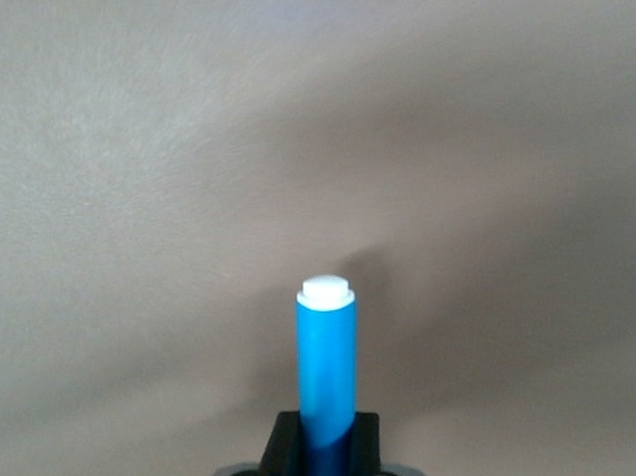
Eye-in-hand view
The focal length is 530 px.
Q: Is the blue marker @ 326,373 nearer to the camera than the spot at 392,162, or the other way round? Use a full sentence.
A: For the spot at 392,162 versus the blue marker @ 326,373, closer to the camera is the blue marker @ 326,373.
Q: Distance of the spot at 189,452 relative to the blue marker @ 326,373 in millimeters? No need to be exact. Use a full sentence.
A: A straight line from the blue marker @ 326,373 to the spot at 189,452 would be 83 millimetres long.
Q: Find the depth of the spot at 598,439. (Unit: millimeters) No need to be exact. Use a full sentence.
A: The spot at 598,439 sits 183 millimetres from the camera.
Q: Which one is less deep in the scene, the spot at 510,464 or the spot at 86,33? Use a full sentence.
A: Of the spot at 510,464 and the spot at 86,33, the lower depth value goes to the spot at 86,33.
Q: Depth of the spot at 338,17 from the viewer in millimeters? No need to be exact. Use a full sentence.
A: The spot at 338,17 is at a depth of 156 millimetres.
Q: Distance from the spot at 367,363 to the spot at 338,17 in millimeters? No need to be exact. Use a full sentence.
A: The distance from the spot at 338,17 to the spot at 367,363 is 111 millimetres.
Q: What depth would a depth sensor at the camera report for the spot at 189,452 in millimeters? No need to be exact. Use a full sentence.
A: By my estimate, the spot at 189,452 is 192 millimetres from the camera.
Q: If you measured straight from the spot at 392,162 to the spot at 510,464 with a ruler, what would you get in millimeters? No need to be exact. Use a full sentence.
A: The 3D distance between the spot at 392,162 and the spot at 510,464 comes to 120 millimetres.
